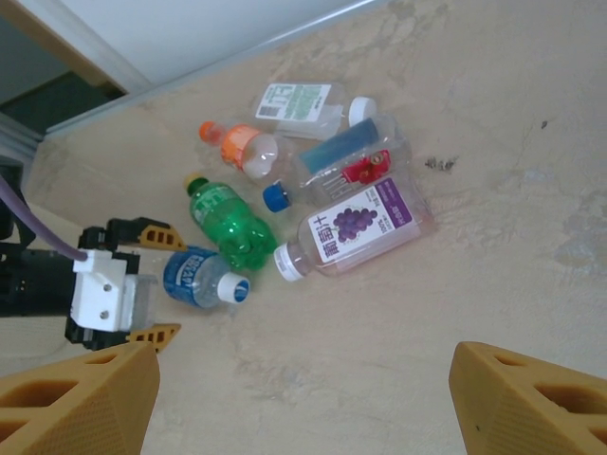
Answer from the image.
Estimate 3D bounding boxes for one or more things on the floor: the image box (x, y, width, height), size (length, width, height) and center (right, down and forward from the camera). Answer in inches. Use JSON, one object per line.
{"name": "grape juice bottle", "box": [274, 173, 160, 109], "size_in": [6.0, 2.4, 1.7], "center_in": [1.9, 0.4, 14.8]}
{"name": "clear bottle white cap", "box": [274, 244, 30, 38], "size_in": [1.3, 0.7, 1.7], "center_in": [-0.4, 1.7, 15.5]}
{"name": "grape juice bottle", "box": [263, 114, 148, 98], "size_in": [6.3, 2.9, 2.2], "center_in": [1.3, -2.4, 16.0]}
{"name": "clear bottle white cap", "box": [217, 272, 33, 32], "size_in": [1.2, 0.9, 1.8], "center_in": [-2.7, 2.8, 16.1]}
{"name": "clear bottle white cap", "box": [348, 97, 29, 30], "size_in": [1.3, 0.9, 1.7], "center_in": [2.8, -4.9, 16.7]}

